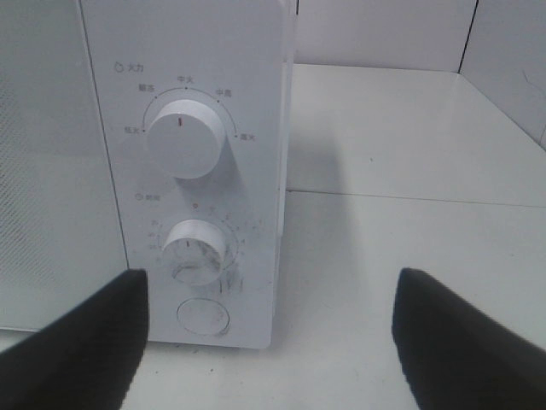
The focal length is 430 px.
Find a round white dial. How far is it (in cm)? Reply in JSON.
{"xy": [186, 132], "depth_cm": 20.5}
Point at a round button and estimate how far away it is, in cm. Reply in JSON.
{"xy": [201, 316], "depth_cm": 29.2}
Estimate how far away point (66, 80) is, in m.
0.21
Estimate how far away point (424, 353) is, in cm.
10.3
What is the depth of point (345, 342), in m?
0.34
